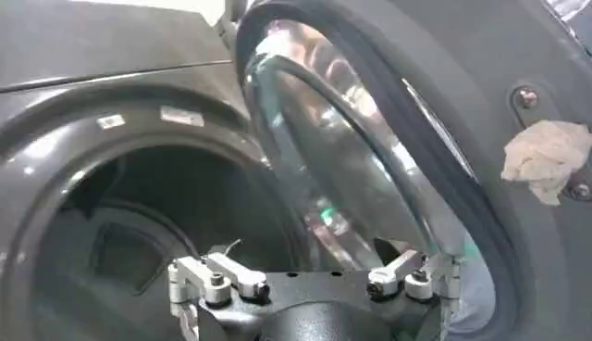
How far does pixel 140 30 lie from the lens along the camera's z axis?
53.7 cm

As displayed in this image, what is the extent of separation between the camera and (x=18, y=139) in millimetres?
324

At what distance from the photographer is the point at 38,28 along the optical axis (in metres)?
0.40

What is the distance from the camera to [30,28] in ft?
1.30

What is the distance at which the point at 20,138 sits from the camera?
32.6 cm

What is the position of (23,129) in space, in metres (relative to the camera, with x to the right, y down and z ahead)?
(-0.296, -0.049, 0.329)

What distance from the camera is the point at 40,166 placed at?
32.8cm

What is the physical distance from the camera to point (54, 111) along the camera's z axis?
354 mm

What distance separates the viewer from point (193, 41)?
633 mm

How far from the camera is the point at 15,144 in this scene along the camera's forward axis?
1.054 ft

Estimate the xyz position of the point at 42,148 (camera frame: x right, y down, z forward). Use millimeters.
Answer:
(-283, -29, 337)
